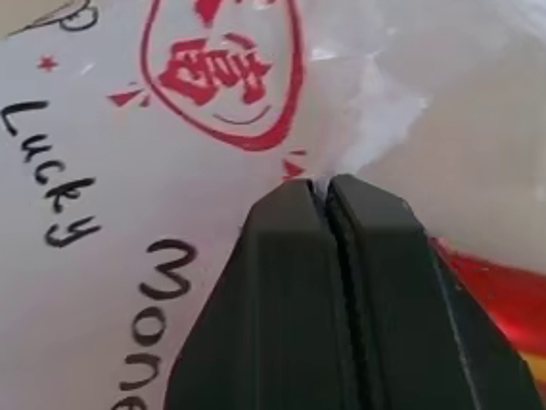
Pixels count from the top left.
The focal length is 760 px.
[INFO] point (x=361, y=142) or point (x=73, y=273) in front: point (x=73, y=273)
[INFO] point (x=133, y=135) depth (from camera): 12.3cm
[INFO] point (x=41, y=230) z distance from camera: 11.2cm
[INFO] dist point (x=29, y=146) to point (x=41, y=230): 1.8cm
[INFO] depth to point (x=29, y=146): 12.2cm
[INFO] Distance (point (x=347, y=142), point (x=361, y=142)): 0.3cm
